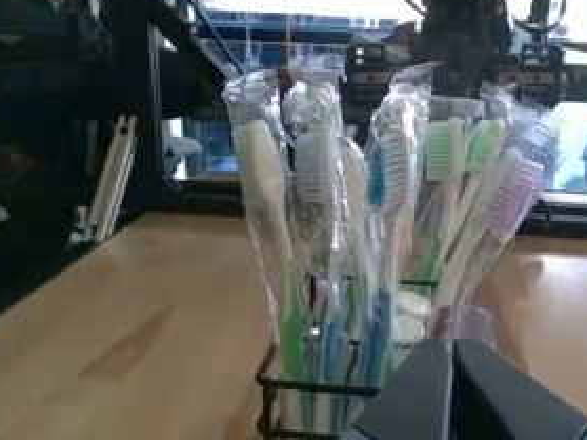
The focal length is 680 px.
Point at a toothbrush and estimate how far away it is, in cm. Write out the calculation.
Pixel: (510, 192)
Opposite edges: (440, 306), (528, 160)
Size in pixels = √((528 − 440)² + (306 − 160)²) = 170 px
Real size ≈ 6.5 cm
Distance from the camera = focal length × real size ÷ size in pixels = 680 × 6.5 ÷ 170 = 26.0 cm
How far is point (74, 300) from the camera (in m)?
0.536
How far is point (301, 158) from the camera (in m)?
0.269
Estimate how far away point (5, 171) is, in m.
0.806
